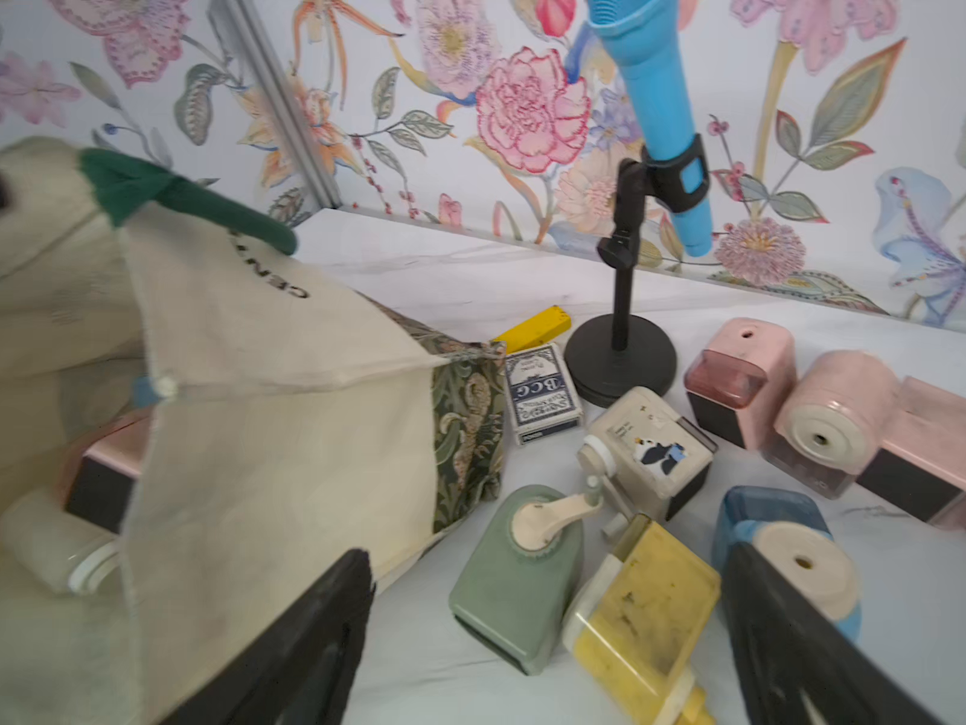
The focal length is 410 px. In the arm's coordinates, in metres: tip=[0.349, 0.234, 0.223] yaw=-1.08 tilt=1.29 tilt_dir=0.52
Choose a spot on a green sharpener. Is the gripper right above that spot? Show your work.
Green sharpener: at (520, 590)
Where the gripper would land: (580, 721)
Offset right in the picture ≈ -0.027 m
Offset up in the picture ≈ 0.044 m
Picture right, in the arm's axes = (cos(yaw), sin(yaw)) = (cos(-1.08), sin(-1.08)) = (0.471, -0.882)
Picture up, in the arm's axes = (-sin(yaw), cos(yaw)) = (0.882, 0.471)
Move = offset right × picture right + offset up × picture up = -0.027 × (0.471, -0.882) + 0.044 × (0.882, 0.471) = (0.026, 0.045) m
Target = tip + move = (0.349, 0.234) + (0.026, 0.045) = (0.375, 0.279) m
Length of the move = √(0.026² + 0.045²) = 0.052 m
Lined up (within 0.02 m)? 0.052 ≥ 0.02, so no
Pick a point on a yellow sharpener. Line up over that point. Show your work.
Yellow sharpener: at (646, 621)
Where the gripper would land: (580, 721)
Offset right in the picture ≈ 0.040 m
Offset up in the picture ≈ 0.032 m
Picture right, in the arm's axes = (cos(yaw), sin(yaw)) = (cos(-1.08), sin(-1.08)) = (0.471, -0.882)
Picture up, in the arm's axes = (-sin(yaw), cos(yaw)) = (0.882, 0.471)
Move = offset right × picture right + offset up × picture up = 0.040 × (0.471, -0.882) + 0.032 × (0.882, 0.471) = (0.047, -0.020) m
Target = tip + move = (0.349, 0.234) + (0.047, -0.020) = (0.396, 0.214) m
Length of the move = √(0.047² + (-0.020)²) = 0.051 m
Lined up to begin with (within 0.02 m)? 0.051 ≥ 0.02, so no
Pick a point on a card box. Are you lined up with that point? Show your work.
Card box: at (543, 394)
Where the gripper would land: (580, 721)
Offset right in the picture ≈ -0.019 m
Offset up in the picture ≈ 0.211 m
Picture right, in the arm's axes = (cos(yaw), sin(yaw)) = (cos(-1.08), sin(-1.08)) = (0.471, -0.882)
Picture up, in the arm's axes = (-sin(yaw), cos(yaw)) = (0.882, 0.471)
Move = offset right × picture right + offset up × picture up = -0.019 × (0.471, -0.882) + 0.211 × (0.882, 0.471) = (0.177, 0.116) m
Target = tip + move = (0.349, 0.234) + (0.177, 0.116) = (0.526, 0.350) m
Length of the move = √(0.177² + 0.116²) = 0.212 m
Lined up (within 0.02 m)? 0.212 ≥ 0.02, so no
